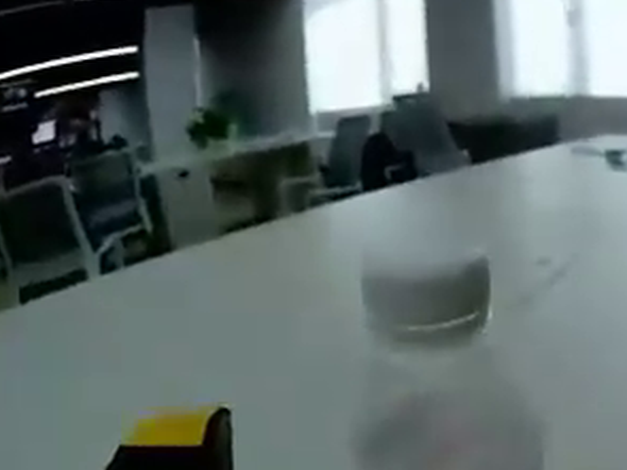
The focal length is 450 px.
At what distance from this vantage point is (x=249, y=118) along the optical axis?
579.2 cm

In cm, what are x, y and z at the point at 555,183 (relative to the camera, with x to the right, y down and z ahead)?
(53.1, -11.4, 88.8)

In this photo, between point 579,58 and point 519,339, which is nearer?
point 519,339

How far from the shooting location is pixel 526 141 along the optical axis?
2.598 m

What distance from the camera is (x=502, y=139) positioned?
2.743 meters

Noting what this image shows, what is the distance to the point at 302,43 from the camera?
14.977 feet

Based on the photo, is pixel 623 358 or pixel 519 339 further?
pixel 519 339

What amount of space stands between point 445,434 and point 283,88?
518.1cm

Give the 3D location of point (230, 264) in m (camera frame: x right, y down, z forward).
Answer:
(-0.134, 0.046, 0.713)

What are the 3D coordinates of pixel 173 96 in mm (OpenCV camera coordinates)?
(-1862, -1640, 5319)

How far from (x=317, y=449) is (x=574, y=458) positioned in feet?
0.559

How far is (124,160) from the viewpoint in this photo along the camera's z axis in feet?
9.217

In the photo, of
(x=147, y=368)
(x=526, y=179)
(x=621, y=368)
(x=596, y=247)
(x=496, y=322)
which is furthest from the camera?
(x=526, y=179)

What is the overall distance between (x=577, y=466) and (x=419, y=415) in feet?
0.623

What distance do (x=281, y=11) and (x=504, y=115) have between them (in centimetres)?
318.4

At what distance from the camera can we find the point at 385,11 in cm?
348.8

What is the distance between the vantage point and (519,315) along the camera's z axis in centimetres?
40.2

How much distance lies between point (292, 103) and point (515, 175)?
412.9 centimetres

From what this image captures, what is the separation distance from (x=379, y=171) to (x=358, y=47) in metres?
1.884

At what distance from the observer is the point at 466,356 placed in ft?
0.347

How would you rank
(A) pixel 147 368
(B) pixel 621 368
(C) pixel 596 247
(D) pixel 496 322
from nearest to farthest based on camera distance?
(B) pixel 621 368
(D) pixel 496 322
(A) pixel 147 368
(C) pixel 596 247

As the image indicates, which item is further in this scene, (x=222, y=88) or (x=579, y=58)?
(x=222, y=88)

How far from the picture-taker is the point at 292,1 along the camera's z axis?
4.576 m
